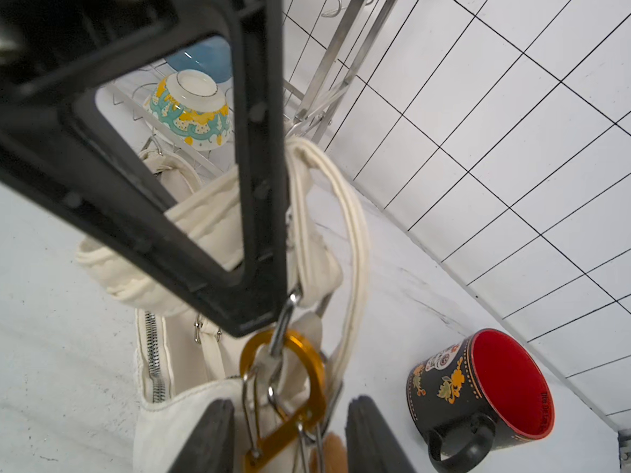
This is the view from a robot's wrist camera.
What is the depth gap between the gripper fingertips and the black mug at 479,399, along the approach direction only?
Approx. 7.0 inches.
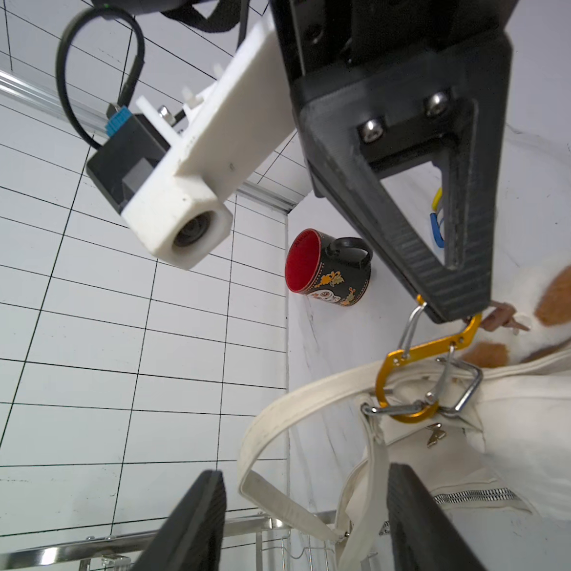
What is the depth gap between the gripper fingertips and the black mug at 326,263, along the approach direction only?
Approx. 15.5 inches.
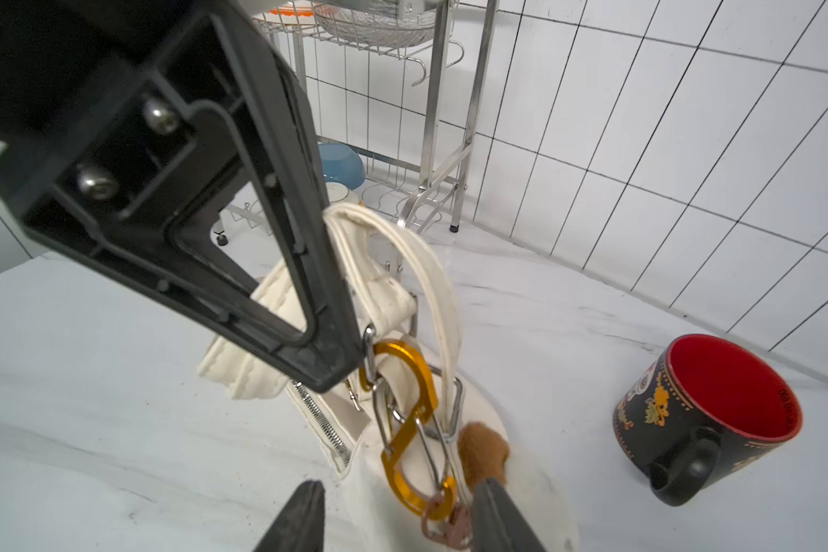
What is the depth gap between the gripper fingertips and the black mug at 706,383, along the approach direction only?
Approx. 9.0 inches.
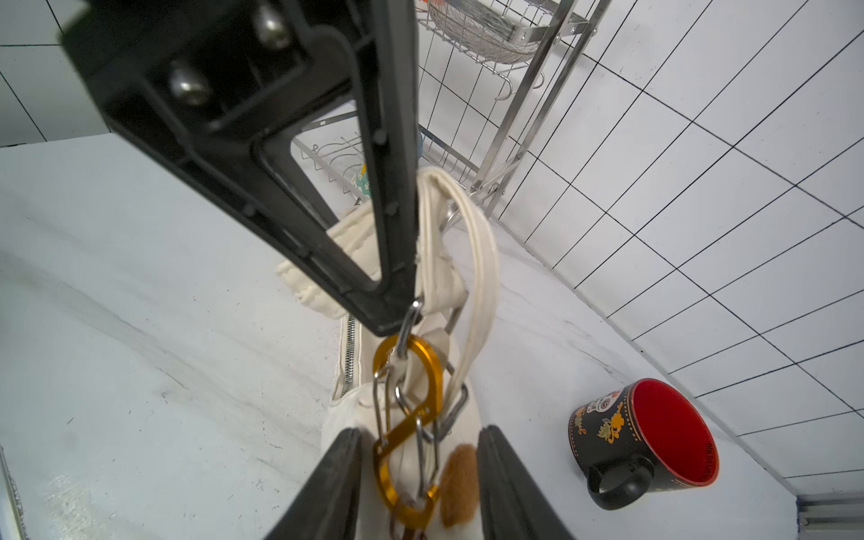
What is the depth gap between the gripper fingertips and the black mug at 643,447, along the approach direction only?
Approx. 5.7 inches.
